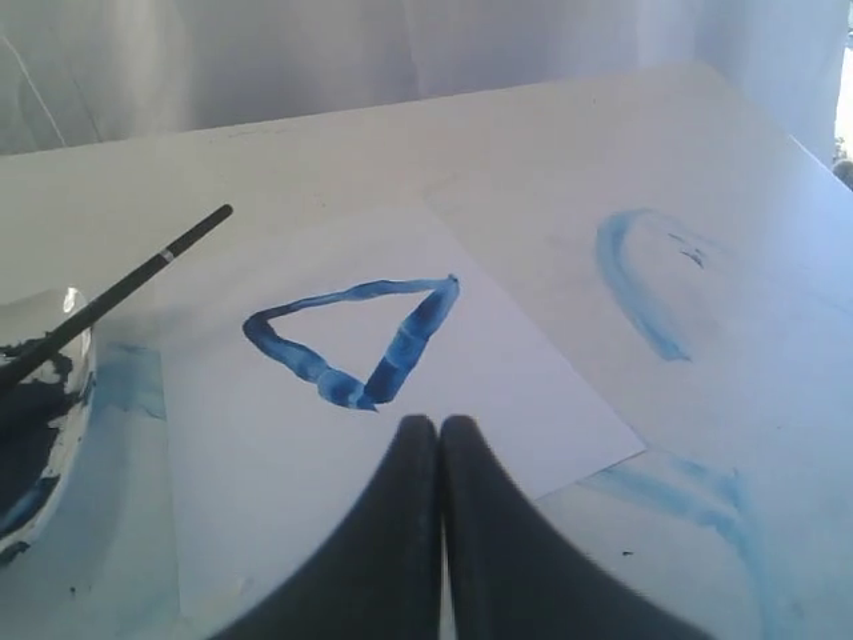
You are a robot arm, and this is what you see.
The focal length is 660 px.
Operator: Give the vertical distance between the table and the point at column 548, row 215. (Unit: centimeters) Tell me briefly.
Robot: Its height is 0.0 cm.
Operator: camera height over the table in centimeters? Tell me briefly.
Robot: The camera is at 25.1 cm.
